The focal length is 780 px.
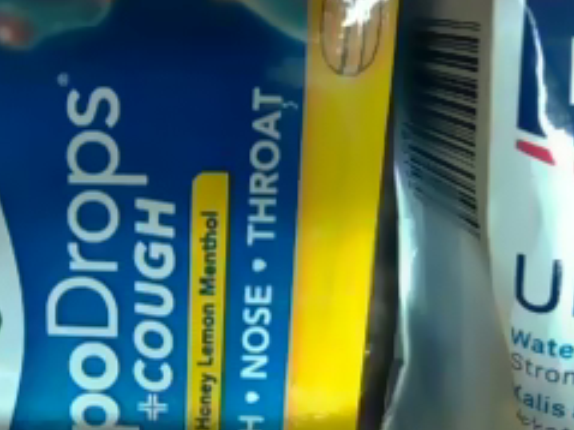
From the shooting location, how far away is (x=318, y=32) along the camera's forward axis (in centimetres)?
11.2

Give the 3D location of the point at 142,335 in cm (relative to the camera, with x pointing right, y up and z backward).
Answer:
(-2.2, -1.9, -11.8)

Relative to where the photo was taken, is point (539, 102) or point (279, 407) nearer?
point (539, 102)

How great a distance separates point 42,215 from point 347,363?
0.170ft

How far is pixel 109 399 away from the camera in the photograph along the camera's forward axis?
12.0 cm

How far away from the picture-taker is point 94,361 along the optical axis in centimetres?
11.9

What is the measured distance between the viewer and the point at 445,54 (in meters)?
0.111

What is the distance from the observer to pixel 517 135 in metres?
0.102

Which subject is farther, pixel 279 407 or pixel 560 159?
pixel 279 407

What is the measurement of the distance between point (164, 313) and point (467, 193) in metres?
0.046

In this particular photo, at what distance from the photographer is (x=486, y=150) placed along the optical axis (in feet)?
0.341

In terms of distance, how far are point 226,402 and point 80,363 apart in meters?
0.024

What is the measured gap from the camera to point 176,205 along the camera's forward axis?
0.115 m

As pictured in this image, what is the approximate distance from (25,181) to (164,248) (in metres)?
0.023

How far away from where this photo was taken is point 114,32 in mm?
109

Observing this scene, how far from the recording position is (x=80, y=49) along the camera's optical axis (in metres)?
0.109

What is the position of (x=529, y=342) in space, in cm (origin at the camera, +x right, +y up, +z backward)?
(3.1, -1.7, -10.7)

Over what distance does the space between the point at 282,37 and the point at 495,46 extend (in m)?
0.028

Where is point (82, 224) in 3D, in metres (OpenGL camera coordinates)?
(-0.031, -0.001, -0.114)

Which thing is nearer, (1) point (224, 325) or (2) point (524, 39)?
(2) point (524, 39)
